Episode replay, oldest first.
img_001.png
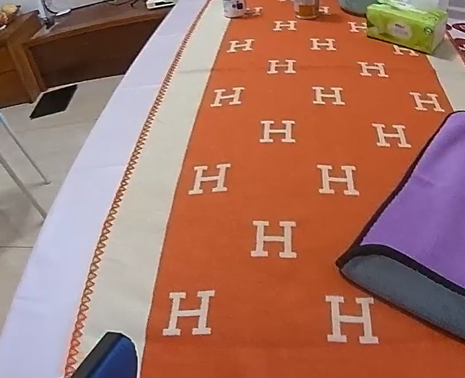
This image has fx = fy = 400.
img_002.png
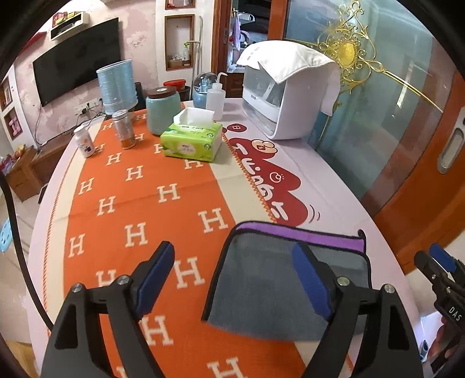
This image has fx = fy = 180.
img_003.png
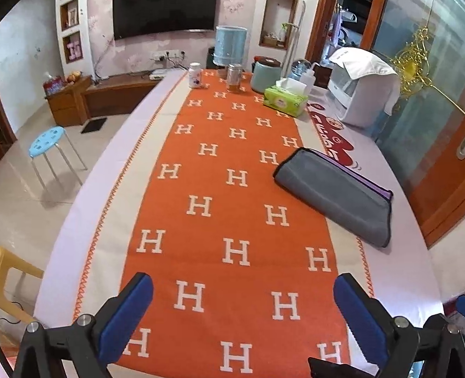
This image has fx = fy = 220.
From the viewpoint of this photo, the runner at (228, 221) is 38.9 centimeters away.
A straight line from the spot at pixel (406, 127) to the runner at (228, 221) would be 74.0 centimeters long.
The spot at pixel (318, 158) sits 52.3 centimeters from the camera.
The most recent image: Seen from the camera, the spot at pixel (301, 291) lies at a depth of 30.7 centimeters.
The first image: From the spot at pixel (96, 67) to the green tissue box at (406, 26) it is 202.8 centimeters.
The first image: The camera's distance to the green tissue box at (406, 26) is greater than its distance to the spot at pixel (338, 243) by 23.3 centimeters.
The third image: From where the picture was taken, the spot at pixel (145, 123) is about 59.7 centimeters away.
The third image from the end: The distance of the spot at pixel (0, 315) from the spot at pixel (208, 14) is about 125.7 centimeters.
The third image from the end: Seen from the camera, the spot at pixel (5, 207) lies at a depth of 166.1 centimeters.
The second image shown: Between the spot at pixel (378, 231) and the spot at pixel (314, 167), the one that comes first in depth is the spot at pixel (378, 231).
